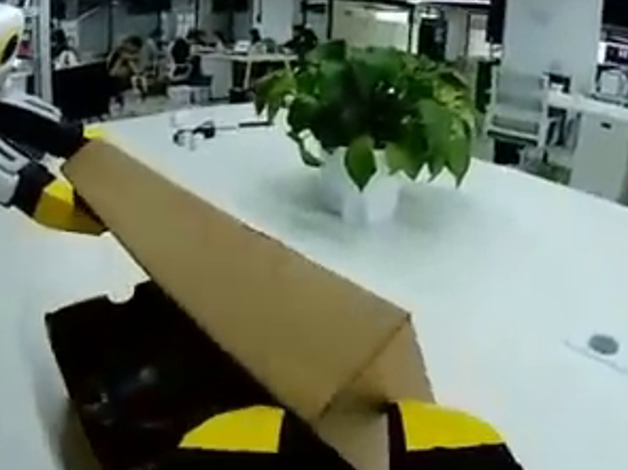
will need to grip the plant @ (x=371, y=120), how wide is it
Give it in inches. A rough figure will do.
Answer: 8 inches.
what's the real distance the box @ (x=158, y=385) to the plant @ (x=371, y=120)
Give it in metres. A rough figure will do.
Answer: 0.47 metres.
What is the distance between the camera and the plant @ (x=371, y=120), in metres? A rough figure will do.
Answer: 0.65 metres.
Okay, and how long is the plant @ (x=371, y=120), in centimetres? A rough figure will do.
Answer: 37 centimetres.
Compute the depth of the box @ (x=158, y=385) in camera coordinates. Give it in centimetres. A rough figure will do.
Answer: 33 centimetres.
